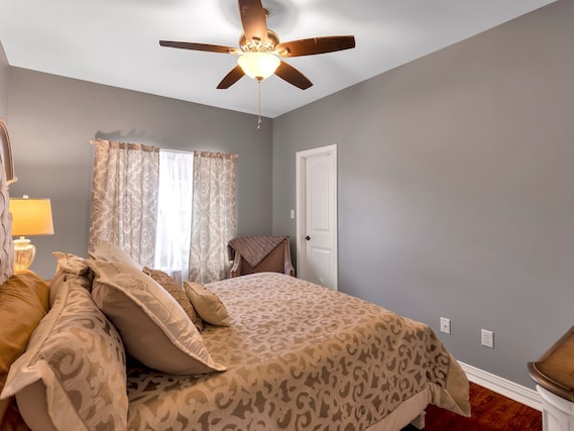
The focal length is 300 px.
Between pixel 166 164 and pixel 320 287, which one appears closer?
pixel 320 287

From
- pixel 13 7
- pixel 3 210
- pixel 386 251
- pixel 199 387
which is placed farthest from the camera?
pixel 386 251

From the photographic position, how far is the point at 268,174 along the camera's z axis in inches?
177

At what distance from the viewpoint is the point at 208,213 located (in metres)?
3.85

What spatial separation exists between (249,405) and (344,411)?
0.50 metres

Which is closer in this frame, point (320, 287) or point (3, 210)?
point (3, 210)

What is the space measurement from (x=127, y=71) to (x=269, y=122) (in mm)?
2077

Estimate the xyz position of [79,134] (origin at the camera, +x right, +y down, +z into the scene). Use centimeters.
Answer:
(-220, -85, 308)

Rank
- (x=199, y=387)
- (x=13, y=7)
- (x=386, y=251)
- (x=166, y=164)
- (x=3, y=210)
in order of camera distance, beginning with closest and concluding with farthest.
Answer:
(x=199, y=387) → (x=3, y=210) → (x=13, y=7) → (x=386, y=251) → (x=166, y=164)

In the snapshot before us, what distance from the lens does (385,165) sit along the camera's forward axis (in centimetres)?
310

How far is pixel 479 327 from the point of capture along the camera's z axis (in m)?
2.43

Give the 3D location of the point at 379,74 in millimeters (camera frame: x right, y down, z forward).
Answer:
(940, -1441, 3118)

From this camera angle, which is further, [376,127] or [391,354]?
[376,127]

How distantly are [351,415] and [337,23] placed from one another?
249cm

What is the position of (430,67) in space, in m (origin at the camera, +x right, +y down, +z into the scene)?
(1.27, -1.32, 2.74)

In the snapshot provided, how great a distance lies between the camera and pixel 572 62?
203 cm

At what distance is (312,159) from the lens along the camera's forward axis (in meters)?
4.02

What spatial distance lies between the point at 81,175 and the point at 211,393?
3004mm

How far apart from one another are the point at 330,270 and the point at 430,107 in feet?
6.60

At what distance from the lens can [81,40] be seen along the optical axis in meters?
2.39

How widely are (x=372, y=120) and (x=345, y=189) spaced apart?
2.58ft

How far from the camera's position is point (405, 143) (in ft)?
9.62

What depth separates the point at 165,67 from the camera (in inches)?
112
